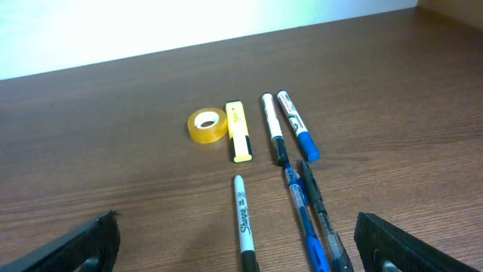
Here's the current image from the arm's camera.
Nudging the blue pen located at (318,257) sideways with fingers on its right side in the camera's view: toward the gripper or away from the gripper?
a. toward the gripper
b. away from the gripper
Answer: a. toward the gripper
Suppose the robot is aiming for the glossy tape roll located at (207,120) but is positioned above the blue pen located at (318,257) by mistake. To fix this, should it move right or left?
a. right
b. left
Answer: b. left
Would a gripper moving from the yellow highlighter located at (234,106) to the dark pen located at (333,235) need to go leftward in the frame?
a. no
b. yes
Answer: a. no
Would 'it's to the left of the dark pen located at (333,235)' be a correct hint for locating the Sharpie pen located at (247,246) in this photo?
a. no
b. yes
Answer: b. yes
